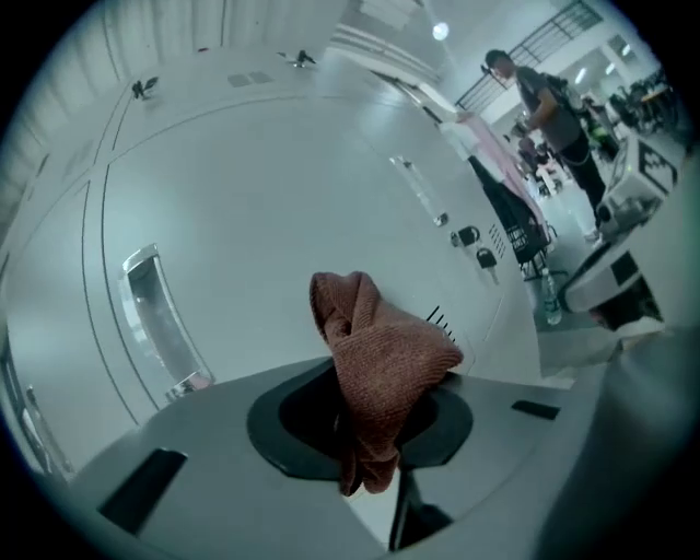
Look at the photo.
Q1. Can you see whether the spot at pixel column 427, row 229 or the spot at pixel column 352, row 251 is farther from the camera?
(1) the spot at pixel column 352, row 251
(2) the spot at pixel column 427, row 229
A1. (2) the spot at pixel column 427, row 229

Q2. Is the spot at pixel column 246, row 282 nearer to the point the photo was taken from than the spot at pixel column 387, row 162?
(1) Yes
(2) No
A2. (1) Yes

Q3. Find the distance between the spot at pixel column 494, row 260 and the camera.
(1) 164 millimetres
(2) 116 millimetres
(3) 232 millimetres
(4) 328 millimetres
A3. (1) 164 millimetres

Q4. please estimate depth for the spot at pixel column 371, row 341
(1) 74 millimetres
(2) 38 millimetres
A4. (1) 74 millimetres

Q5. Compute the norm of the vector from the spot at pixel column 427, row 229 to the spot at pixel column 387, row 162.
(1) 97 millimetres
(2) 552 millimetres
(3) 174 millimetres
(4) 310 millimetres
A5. (1) 97 millimetres

